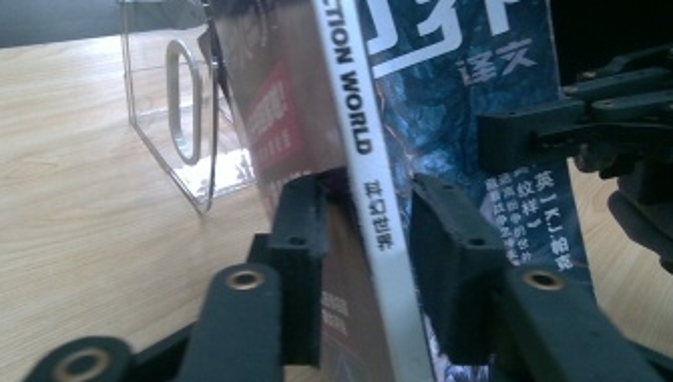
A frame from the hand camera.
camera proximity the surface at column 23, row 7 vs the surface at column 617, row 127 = surface at column 617, row 127
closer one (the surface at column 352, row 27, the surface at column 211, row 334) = surface at column 211, row 334
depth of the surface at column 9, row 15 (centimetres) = 154.6
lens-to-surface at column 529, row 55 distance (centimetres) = 18.1
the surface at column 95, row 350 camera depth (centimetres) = 5.9
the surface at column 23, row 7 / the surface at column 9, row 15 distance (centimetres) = 9.4
